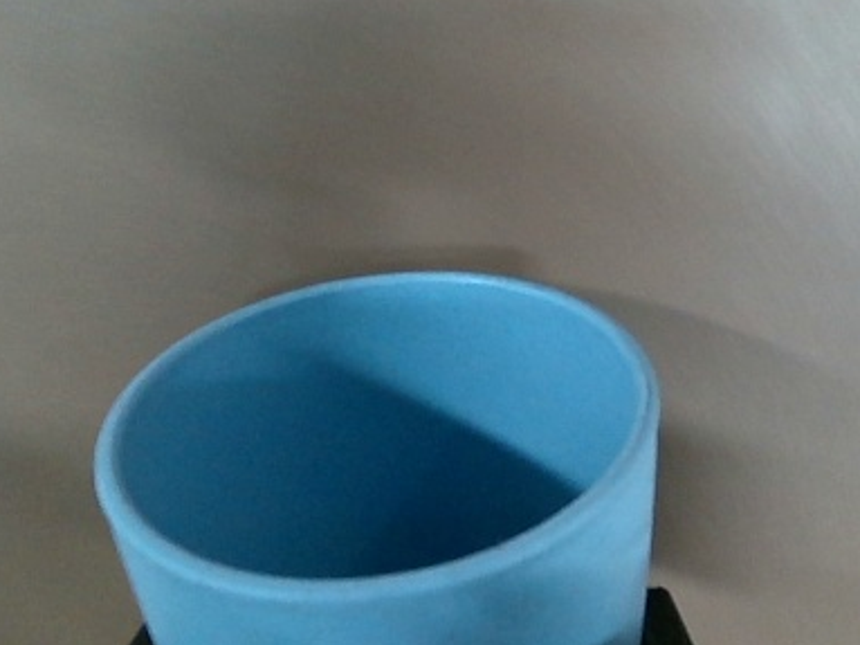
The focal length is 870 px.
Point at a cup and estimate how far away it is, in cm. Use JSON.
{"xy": [373, 491], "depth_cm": 16.2}
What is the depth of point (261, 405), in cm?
14.8
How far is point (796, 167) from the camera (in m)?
0.153
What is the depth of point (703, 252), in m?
0.159
